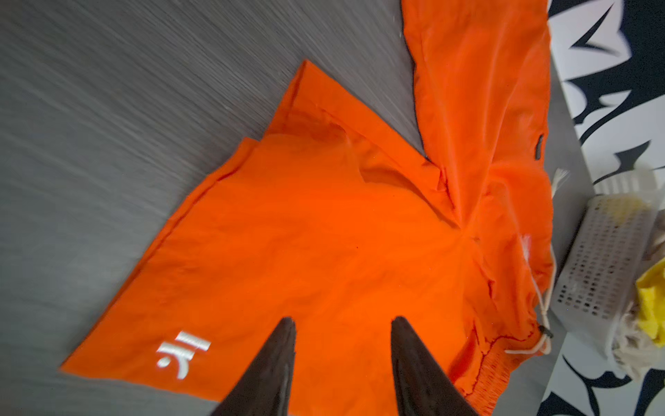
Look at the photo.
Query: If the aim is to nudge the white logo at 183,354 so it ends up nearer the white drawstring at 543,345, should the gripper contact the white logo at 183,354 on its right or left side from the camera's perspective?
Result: Left
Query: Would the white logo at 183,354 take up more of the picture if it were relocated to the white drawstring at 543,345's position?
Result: No
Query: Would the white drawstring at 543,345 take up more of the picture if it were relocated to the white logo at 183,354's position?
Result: Yes
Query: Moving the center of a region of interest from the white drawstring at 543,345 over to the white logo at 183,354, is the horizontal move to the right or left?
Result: Left
